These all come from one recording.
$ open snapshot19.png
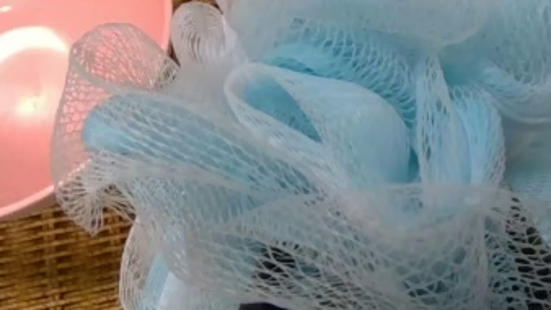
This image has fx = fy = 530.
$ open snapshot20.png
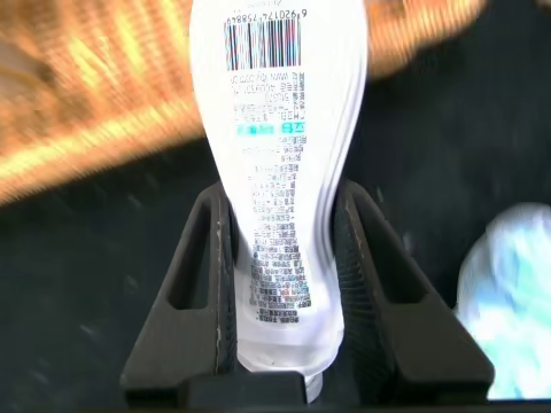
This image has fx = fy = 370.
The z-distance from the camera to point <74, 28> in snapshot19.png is 26.0 cm.
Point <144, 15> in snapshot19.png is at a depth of 24.3 cm.
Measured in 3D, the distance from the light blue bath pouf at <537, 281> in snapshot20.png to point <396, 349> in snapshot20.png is 14.7 cm.
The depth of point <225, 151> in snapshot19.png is 8.1 cm.
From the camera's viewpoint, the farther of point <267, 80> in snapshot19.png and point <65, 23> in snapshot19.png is point <65, 23> in snapshot19.png.
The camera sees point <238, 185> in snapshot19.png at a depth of 8.1 cm.
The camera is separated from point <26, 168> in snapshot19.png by 23.9 cm.
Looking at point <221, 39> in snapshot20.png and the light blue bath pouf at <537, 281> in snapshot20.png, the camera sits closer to point <221, 39> in snapshot20.png.
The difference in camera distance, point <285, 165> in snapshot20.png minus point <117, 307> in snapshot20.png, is -12.9 cm.
